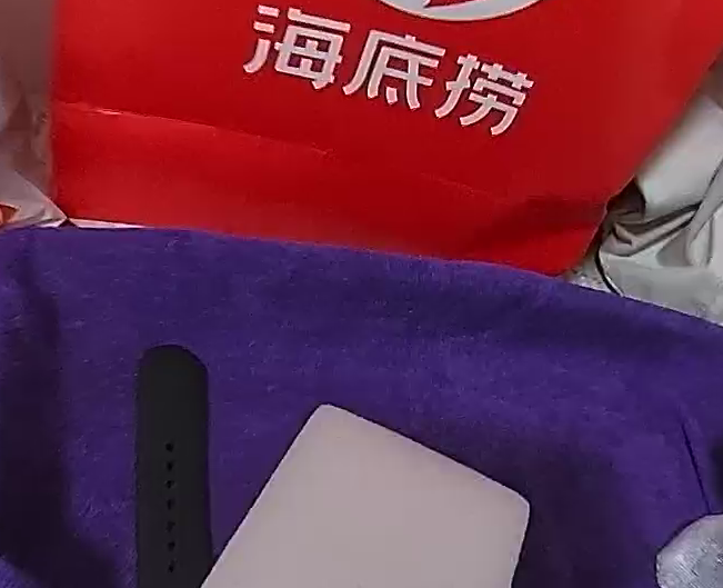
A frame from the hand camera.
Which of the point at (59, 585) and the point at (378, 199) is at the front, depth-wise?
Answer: The point at (59, 585).
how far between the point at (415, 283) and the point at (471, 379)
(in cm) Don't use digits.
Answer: Four centimetres.
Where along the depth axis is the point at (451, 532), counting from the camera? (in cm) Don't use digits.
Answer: Twelve centimetres.
